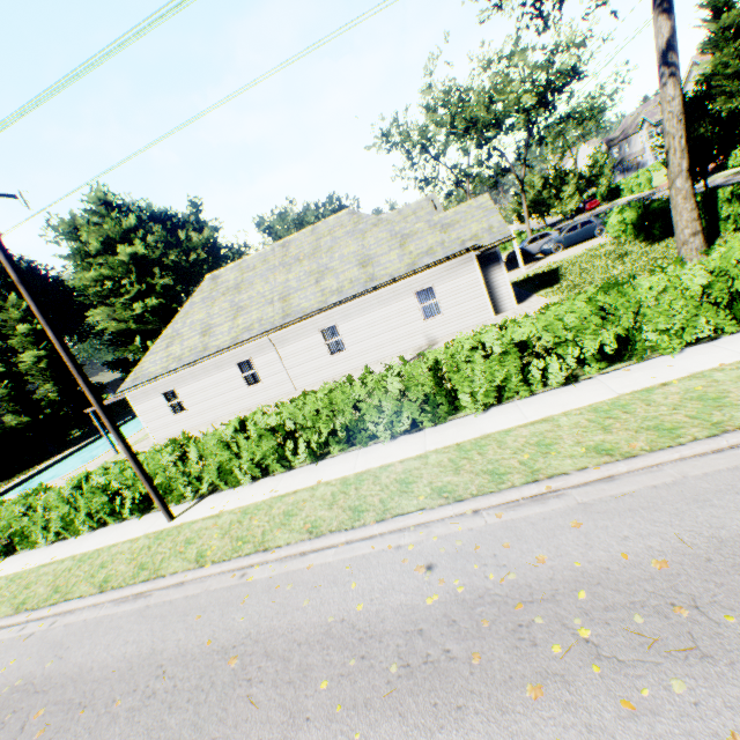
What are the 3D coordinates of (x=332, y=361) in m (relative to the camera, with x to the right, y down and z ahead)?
(-1.92, -0.44, 18.91)

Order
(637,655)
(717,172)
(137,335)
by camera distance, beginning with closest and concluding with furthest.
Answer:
(637,655)
(717,172)
(137,335)

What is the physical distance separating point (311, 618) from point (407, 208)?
29859mm

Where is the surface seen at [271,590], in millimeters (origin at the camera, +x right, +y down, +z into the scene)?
(-1651, 3679, 6180)

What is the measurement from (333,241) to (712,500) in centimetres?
1905

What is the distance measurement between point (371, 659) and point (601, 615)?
8.53 ft

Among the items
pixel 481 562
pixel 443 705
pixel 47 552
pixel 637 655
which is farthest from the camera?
pixel 47 552

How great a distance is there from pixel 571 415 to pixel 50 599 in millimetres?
12364

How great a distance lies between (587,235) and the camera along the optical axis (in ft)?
89.0

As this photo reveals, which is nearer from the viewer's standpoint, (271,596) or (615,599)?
(615,599)

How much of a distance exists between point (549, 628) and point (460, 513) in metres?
2.22

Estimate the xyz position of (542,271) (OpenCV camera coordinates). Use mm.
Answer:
(10753, -6149, 23016)

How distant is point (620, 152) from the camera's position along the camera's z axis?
72.6m

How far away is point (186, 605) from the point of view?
6684 mm

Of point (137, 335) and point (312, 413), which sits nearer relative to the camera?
point (312, 413)

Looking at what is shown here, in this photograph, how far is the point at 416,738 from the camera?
3.49 m

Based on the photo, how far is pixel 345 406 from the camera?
30.5ft

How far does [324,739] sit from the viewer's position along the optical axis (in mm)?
3793

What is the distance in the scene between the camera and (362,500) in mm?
7383

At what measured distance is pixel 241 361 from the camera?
19547 millimetres

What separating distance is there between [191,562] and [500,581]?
6339 mm

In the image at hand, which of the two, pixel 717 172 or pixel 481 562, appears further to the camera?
pixel 717 172

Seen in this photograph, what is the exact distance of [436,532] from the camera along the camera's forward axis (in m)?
5.92
